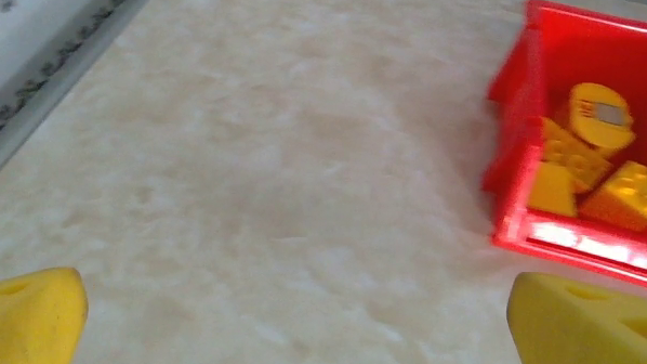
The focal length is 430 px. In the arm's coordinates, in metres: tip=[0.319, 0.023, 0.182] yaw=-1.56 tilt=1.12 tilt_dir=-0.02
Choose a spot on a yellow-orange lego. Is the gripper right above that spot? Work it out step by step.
Yellow-orange lego: at (619, 203)
Going straight down, the gripper lands: below the picture
Error right in the picture ≈ 0.212 m
Error up in the picture ≈ 0.102 m
Picture right, in the arm's axes = (cos(yaw), sin(yaw)) = (cos(-1.56), sin(-1.56)) = (0.011, -1.000)
Picture up, in the arm's axes = (-sin(yaw), cos(yaw)) = (1.000, 0.011)
Move = error right · picture right + error up · picture up = 0.212 · (0.011, -1.000) + 0.102 · (1.000, 0.011) = (0.104, -0.211) m
Goal = tip + move = (0.319, 0.023) + (0.104, -0.211) = (0.423, -0.188) m
Length of the move = √(0.104² + (-0.211)²) = 0.235 m
Lined up (within 0.02 m)? 0.235 ≥ 0.02, so no
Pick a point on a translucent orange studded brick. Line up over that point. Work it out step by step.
Translucent orange studded brick: at (564, 150)
Going straight down, the gripper lands: below the picture
Error right in the picture ≈ 0.200 m
Error up in the picture ≈ 0.149 m
Picture right, in the arm's axes = (cos(yaw), sin(yaw)) = (cos(-1.56), sin(-1.56)) = (0.011, -1.000)
Picture up, in the arm's axes = (-sin(yaw), cos(yaw)) = (1.000, 0.011)
Move = error right · picture right + error up · picture up = 0.200 · (0.011, -1.000) + 0.149 · (1.000, 0.011) = (0.151, -0.198) m
Goal = tip + move = (0.319, 0.023) + (0.151, -0.198) = (0.470, -0.175) m
Length of the move = √(0.151² + (-0.198)²) = 0.249 m
Lined up already (within 0.02 m)? 0.249 ≥ 0.02, so no
